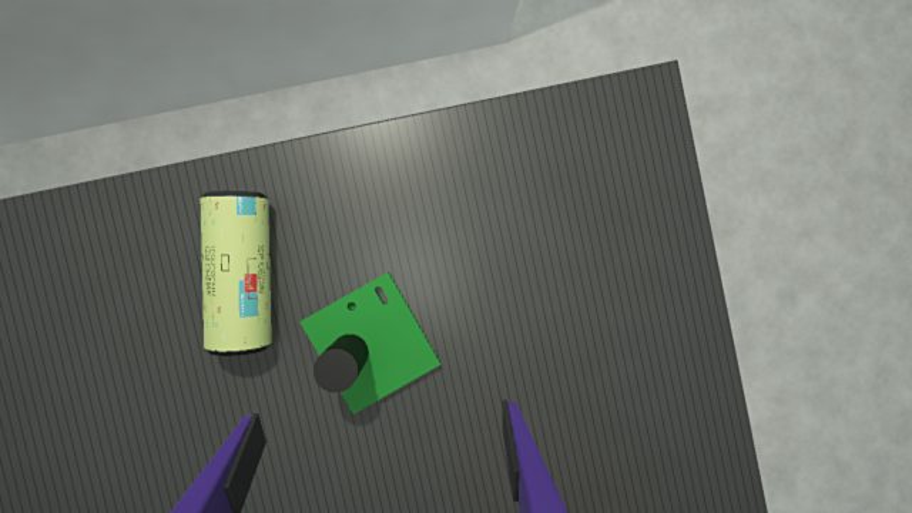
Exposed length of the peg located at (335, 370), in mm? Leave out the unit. 67
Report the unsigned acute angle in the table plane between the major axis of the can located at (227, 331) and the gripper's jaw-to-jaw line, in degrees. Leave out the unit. 88
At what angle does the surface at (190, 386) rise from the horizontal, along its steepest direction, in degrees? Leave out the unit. 0
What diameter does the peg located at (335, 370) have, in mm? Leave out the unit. 34
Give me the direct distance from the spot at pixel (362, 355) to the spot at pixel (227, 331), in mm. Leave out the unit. 110
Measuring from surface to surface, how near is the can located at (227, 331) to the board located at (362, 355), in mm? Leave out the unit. 24
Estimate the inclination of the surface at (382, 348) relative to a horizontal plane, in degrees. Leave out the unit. 0
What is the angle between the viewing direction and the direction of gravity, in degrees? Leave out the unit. 3
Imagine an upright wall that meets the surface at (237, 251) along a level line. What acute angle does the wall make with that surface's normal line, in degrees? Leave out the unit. 22
